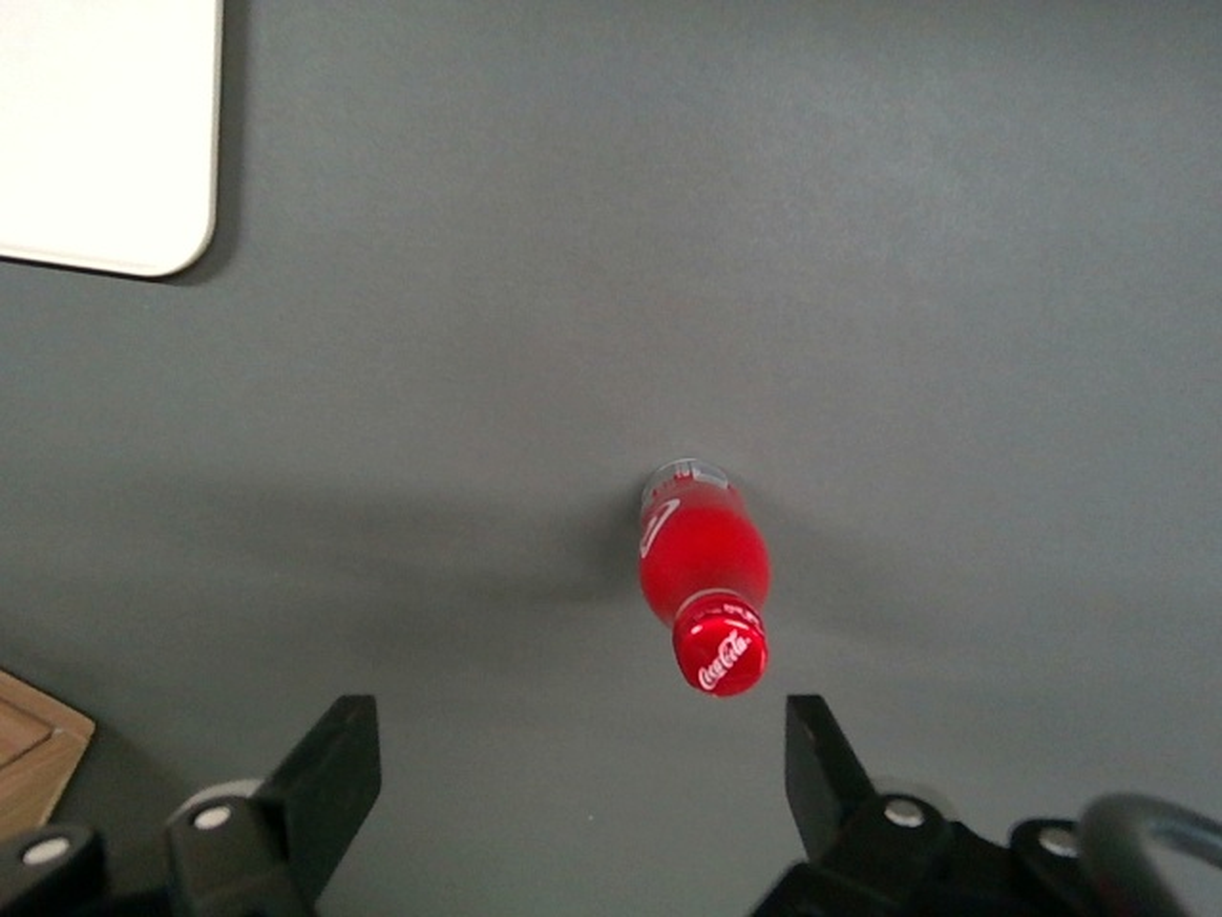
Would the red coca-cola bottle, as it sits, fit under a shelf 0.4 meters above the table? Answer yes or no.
yes
